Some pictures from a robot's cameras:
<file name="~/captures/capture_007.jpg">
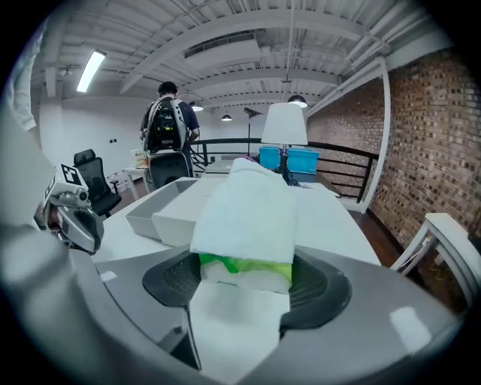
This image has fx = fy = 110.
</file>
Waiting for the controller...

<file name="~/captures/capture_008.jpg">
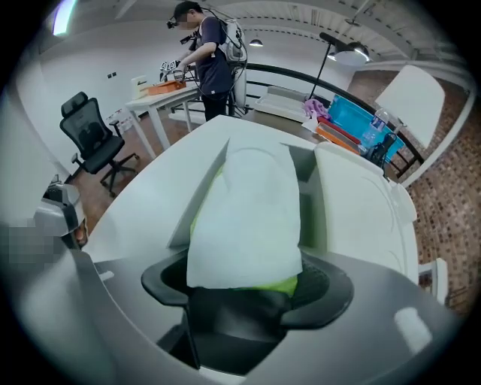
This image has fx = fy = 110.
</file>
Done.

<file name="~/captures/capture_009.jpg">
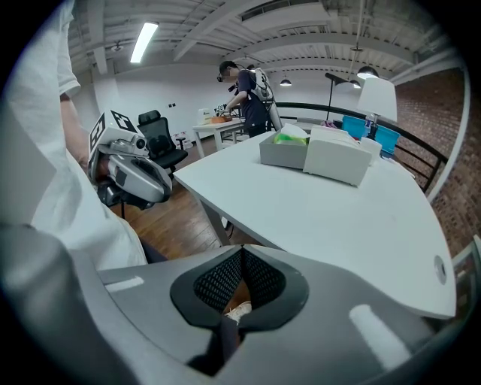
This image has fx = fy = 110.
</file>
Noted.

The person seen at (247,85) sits 104.3 cm from the camera.
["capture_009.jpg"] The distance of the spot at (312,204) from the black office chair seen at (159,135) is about 198.8 cm.
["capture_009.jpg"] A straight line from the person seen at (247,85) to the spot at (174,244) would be 185.6 cm long.
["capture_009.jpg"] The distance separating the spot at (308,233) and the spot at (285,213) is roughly 4.7 cm.
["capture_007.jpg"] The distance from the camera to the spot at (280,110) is 42.4 cm.
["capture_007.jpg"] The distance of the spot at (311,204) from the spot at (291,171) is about 43.9 cm.
